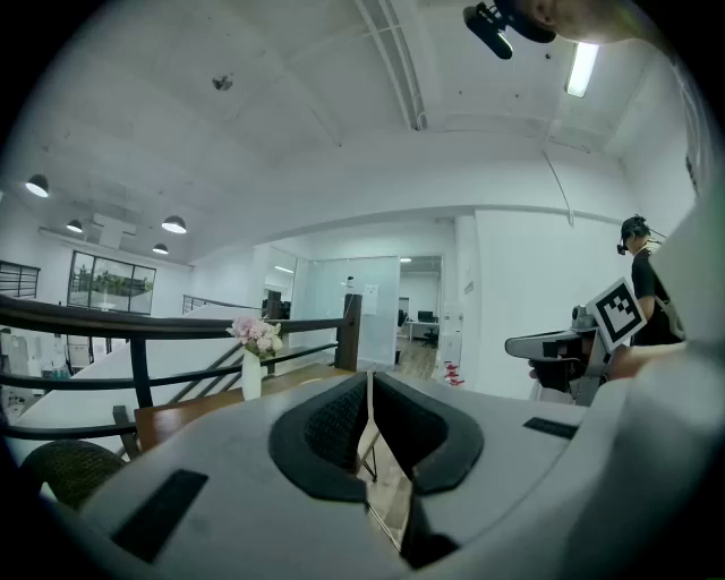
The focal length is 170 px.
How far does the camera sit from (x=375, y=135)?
1.896m

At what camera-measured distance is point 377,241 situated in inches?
144.69

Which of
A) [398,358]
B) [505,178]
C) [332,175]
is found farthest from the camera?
[398,358]

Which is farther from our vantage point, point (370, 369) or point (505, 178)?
point (370, 369)

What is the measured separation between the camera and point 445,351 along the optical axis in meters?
2.181

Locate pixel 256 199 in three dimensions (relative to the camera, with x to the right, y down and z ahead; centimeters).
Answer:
(-203.3, -165.2, 265.1)

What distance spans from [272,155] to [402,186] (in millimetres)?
2446

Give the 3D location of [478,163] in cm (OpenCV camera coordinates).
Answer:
(115.8, -129.7, 134.8)

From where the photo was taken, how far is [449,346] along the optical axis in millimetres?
2182

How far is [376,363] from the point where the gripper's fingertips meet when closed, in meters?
3.640

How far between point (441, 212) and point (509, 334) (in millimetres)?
1288

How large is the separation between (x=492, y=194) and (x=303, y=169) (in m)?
2.616

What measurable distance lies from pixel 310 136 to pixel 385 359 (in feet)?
13.734

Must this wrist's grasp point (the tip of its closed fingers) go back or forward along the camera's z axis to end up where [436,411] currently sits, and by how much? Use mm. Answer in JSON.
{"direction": "back", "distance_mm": 51}

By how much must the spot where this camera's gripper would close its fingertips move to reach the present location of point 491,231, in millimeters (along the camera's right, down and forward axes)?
(1115, -571, 1196)

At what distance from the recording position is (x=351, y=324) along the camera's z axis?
5.696 feet

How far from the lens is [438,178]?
1.498m

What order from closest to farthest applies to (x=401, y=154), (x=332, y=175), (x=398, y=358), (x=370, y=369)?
1. (x=401, y=154)
2. (x=332, y=175)
3. (x=370, y=369)
4. (x=398, y=358)

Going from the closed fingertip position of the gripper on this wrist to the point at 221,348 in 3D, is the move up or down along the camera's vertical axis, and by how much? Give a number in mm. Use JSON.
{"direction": "down", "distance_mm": 648}

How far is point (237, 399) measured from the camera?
1.574 ft

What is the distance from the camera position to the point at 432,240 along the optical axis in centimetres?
329.7

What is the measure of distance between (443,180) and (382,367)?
10.247 ft

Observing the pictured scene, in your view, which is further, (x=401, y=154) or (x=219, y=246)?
(x=219, y=246)

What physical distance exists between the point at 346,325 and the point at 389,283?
2.086m

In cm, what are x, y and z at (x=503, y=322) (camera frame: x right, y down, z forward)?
(113.4, 27.7, 118.6)

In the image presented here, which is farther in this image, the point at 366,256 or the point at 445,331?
the point at 366,256

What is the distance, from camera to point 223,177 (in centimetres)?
233.0
